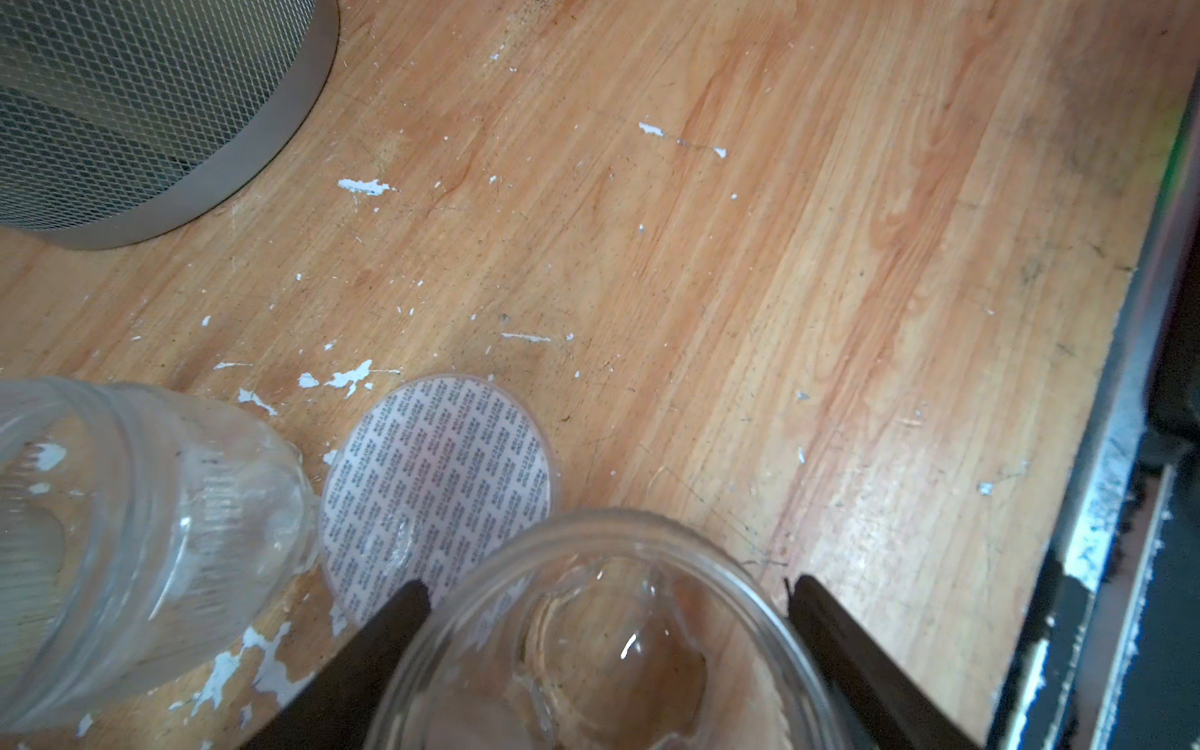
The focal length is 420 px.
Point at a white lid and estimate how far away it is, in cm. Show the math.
Location: (442, 480)
Edges: (324, 567), (525, 411)
Span in pixels = √((525 − 324)² + (567 − 411)²) = 254 px
True span ≈ 8.6 cm
Distance = focal length × true span ÷ span in pixels = 420 × 8.6 ÷ 254 = 14.2 cm
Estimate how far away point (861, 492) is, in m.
0.14
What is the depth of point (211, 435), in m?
0.12
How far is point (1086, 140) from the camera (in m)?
0.16
